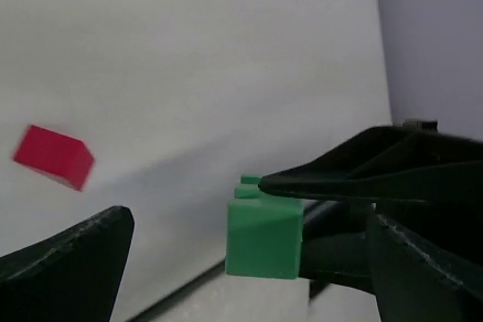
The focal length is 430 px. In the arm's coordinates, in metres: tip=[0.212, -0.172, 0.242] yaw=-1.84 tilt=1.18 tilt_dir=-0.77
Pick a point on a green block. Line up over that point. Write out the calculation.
Green block: pixel (265, 224)
Where the gripper would land: (3, 206)
Error right in the image: about 0.020 m
Error up in the image: about -0.003 m
Image right, in the arm's axes = (cos(yaw), sin(yaw)) = (cos(-1.84), sin(-1.84)) = (-0.266, -0.964)
Image up, in the arm's axes = (-sin(yaw), cos(yaw)) = (0.964, -0.266)
Move = error right * image right + error up * image up = 0.020 * (-0.266, -0.964) + (-0.003) * (0.964, -0.266) = (-0.008, -0.018) m
Goal = tip + move = (0.212, -0.172) + (-0.008, -0.018) = (0.204, -0.190) m
Distance to move = sqrt((-0.008)^2 + (-0.018)^2) = 0.01970 m
Lined up before moving (within 0.02 m)? 0.01970 < 0.02, so yes
